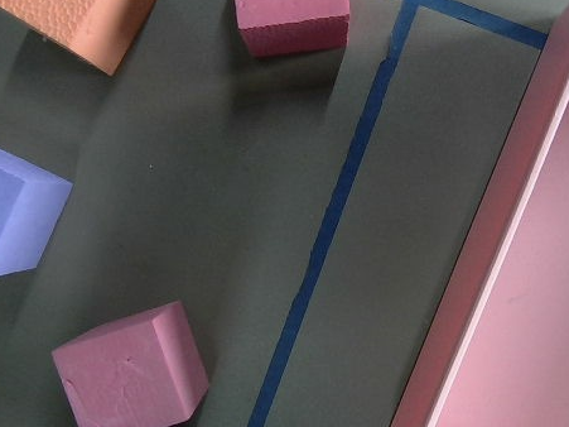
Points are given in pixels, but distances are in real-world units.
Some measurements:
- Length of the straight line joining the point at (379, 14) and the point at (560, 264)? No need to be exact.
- about 19 centimeters
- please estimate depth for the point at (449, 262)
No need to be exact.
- about 36 centimeters
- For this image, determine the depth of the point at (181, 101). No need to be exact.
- about 38 centimeters
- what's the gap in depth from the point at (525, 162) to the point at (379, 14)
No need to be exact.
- about 8 centimeters
